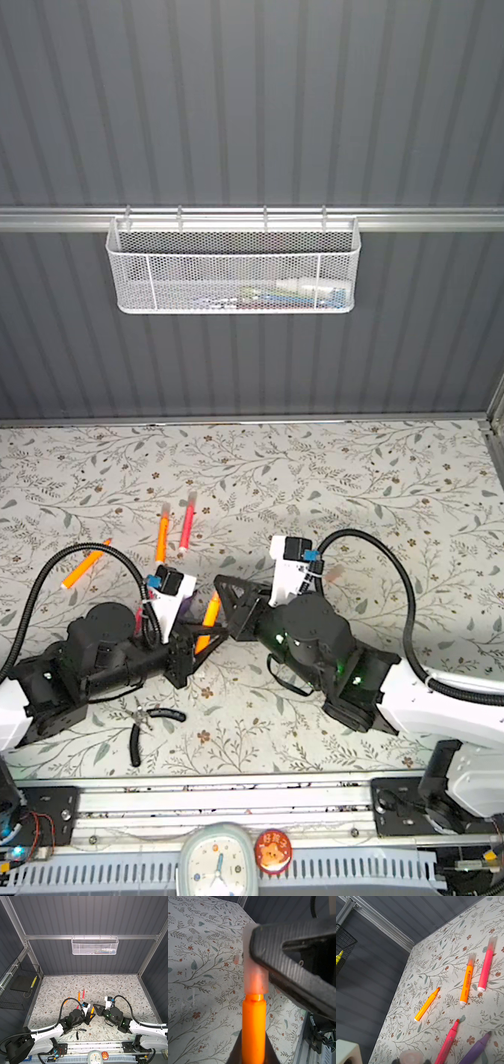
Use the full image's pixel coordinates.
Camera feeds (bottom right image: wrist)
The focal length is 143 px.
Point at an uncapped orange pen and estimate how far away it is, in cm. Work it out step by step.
Location: (426, 1005)
Opposite edges: (416, 1020), (439, 987)
Apparent size = sqrt((439 - 416)^2 + (1020 - 987)^2) = 40 px
Real size ≈ 11.8 cm
Depth = focal length * real size / apparent size = 143 * 11.8 / 40 = 42.2 cm
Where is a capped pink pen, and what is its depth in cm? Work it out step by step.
Location: (485, 966)
Opposite edges: (480, 992), (494, 936)
Apparent size = sqrt((494 - 480)^2 + (992 - 936)^2) = 58 px
Real size ≈ 13.6 cm
Depth = focal length * real size / apparent size = 143 * 13.6 / 58 = 33.5 cm
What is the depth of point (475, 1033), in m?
0.280
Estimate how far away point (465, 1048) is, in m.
0.281
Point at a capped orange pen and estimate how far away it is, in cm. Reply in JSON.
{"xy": [465, 981], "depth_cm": 34.3}
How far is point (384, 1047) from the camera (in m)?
0.538
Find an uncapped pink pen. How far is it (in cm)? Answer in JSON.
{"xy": [446, 1047], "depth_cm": 30.7}
